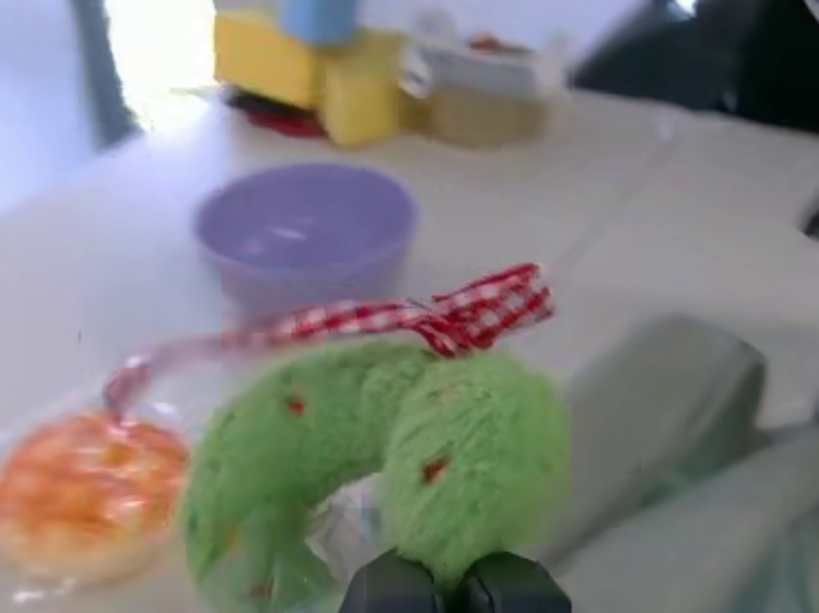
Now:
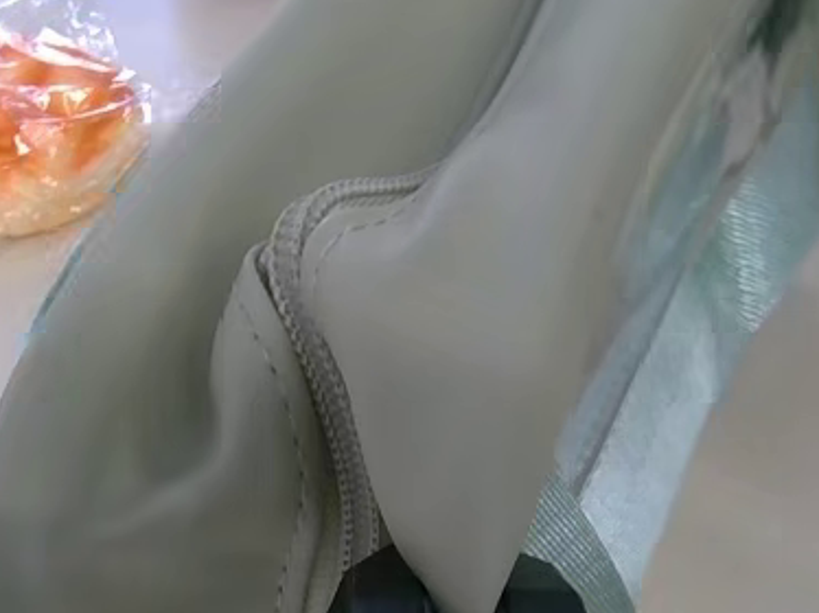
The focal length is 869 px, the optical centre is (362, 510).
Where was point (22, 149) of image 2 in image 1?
[106, 518]
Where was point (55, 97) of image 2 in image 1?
[135, 475]
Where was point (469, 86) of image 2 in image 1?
out of view
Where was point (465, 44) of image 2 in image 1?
out of view
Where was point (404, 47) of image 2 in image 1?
out of view
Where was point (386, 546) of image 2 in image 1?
on the gripper
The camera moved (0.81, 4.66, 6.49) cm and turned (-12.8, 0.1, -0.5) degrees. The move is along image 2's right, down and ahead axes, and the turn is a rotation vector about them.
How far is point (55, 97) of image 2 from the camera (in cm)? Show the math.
Match in image 1: (135, 475)
Lens distortion: small
Corrected for the turn = (135, 475) rotated by (12.8, -0.1, 0.5) degrees = (127, 273)
Disparity in y = 273 - 97 = 176 px
Pixels from centre = 273 - 510 = -237 px
Depth = (focal length × move down - pixels from centre × move ahead) / disparity = (869 × 4.66 - (-237) × 6.49) / 176 = (4049.54 - (-1538.13)) / 176 = 5587.67 / 176 = 31.7 cm
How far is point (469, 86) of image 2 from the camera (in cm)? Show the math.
Match in image 1: out of view, so can't triangulate
Estimated depth ≈ 11.2 cm
